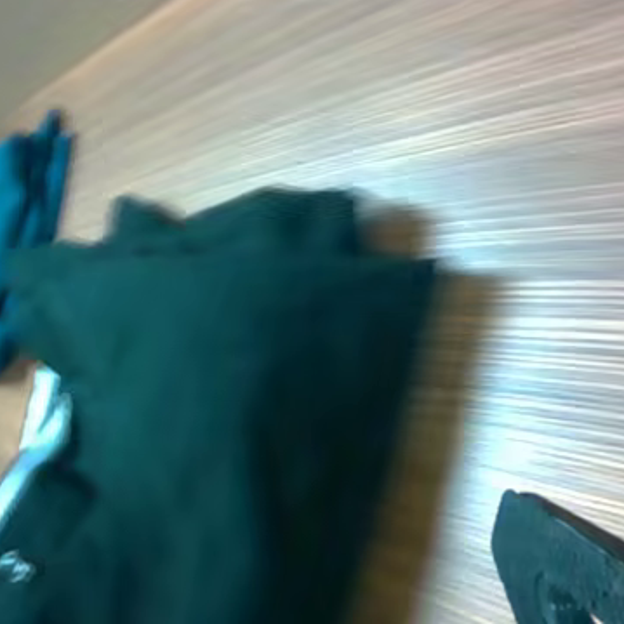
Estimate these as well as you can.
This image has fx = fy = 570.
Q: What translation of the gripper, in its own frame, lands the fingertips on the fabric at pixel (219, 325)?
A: Left 7 mm, down 21 mm, forward 115 mm.
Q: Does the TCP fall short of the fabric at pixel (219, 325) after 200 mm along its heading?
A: No.
